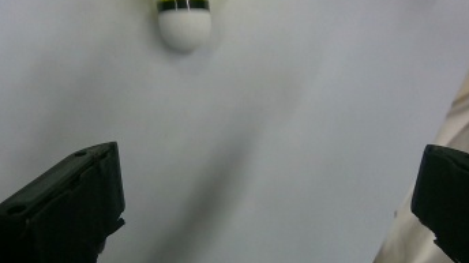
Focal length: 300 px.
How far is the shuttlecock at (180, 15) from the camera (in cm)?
14.1
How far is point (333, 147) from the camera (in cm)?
18.6
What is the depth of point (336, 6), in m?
0.185
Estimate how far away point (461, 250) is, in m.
0.073
